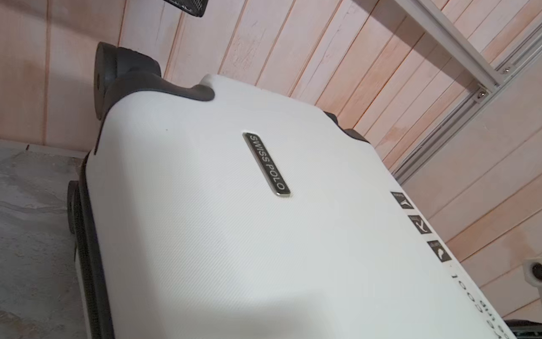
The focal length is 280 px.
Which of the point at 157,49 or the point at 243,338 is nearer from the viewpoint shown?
the point at 243,338

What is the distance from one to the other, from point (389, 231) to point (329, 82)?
38.5 centimetres

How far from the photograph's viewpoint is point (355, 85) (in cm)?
59.7

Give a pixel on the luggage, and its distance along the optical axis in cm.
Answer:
[256,253], 15.1 cm

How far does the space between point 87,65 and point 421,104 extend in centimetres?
68.9

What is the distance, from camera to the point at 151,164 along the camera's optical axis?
164 mm

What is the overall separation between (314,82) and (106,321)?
1.627 feet

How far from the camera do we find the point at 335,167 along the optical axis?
0.874 ft

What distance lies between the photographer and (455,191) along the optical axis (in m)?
0.767

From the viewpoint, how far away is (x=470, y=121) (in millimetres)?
764

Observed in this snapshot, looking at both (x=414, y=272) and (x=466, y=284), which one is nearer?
(x=414, y=272)

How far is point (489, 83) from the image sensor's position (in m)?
0.694

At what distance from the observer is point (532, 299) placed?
618 millimetres

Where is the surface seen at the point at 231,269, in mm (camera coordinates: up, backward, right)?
(-47, -138, -20)

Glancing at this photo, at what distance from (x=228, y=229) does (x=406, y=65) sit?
0.596m

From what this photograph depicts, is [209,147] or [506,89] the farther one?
[506,89]

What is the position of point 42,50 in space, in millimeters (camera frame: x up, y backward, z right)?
(131, -347, -275)

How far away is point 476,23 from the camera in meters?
0.616
